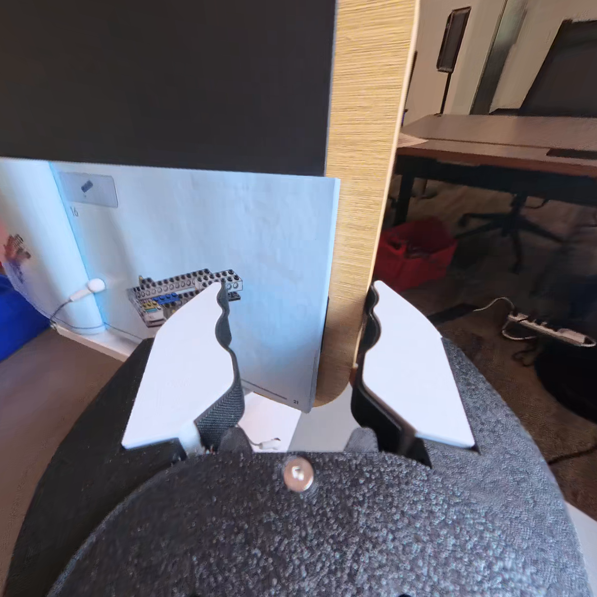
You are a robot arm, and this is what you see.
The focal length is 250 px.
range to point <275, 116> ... 9.6 centimeters.
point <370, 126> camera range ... 8.7 centimeters.
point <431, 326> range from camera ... 9.4 centimeters.
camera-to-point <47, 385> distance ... 36.8 centimeters.
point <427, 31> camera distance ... 297.1 centimeters.
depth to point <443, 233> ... 145.1 centimeters.
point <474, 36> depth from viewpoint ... 294.3 centimeters.
